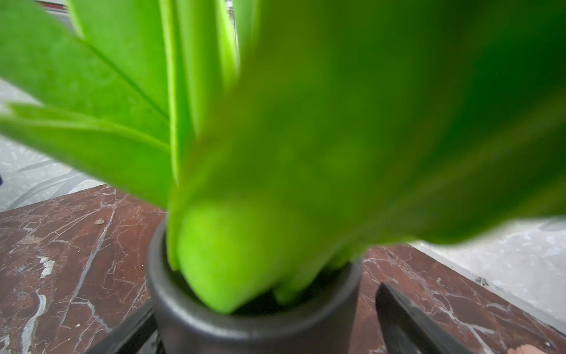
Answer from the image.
Guess how far the spot at [429, 291] is from the lens.
Options: 278 centimeters | 27 centimeters | 59 centimeters | 129 centimeters
27 centimeters
Guess how far the spot at [69, 265] is from the lens.
Options: 51 centimeters | 30 centimeters
30 centimeters
Guess how far the spot at [153, 337] is from the lens.
Options: 14 centimeters | 7 centimeters
7 centimeters
Guess how far the spot at [134, 342] is from the lens.
Options: 6 centimeters | 13 centimeters
6 centimeters
Guess how far the spot at [469, 306] is from the lens.
Options: 54 centimeters | 239 centimeters | 26 centimeters | 114 centimeters
26 centimeters
Guess how far the spot at [377, 301] is from the lens.
Options: 14 centimeters | 9 centimeters
9 centimeters
How far is the spot at [377, 301] located from the spot at [429, 291]?
Options: 17 centimeters | 26 centimeters | 11 centimeters
26 centimeters
